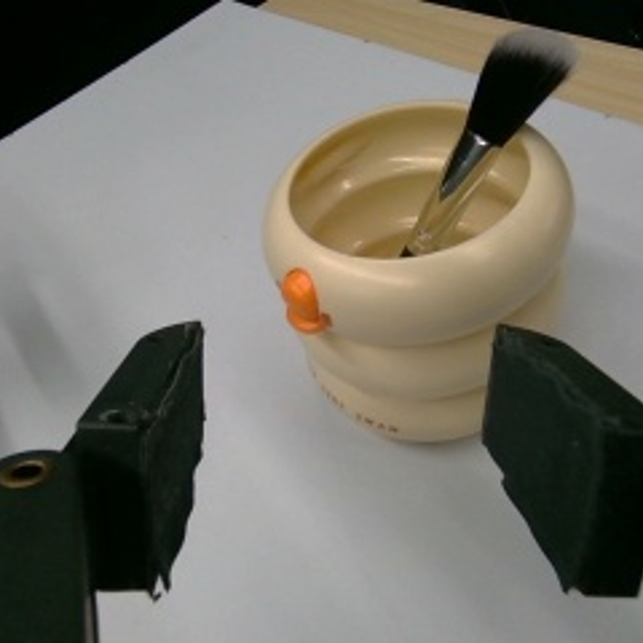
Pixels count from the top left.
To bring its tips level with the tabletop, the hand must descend 133 mm.
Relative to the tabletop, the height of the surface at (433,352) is 66 mm.
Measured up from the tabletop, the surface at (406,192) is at 60 mm.
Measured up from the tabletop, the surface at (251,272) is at 0 mm.
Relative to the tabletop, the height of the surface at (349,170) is 79 mm.
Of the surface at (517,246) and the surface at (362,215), the surface at (362,215) is lower.
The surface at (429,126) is 89 mm above the tabletop.
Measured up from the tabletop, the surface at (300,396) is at 0 mm.
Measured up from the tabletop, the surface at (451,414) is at 28 mm.
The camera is 224 mm above the tabletop.
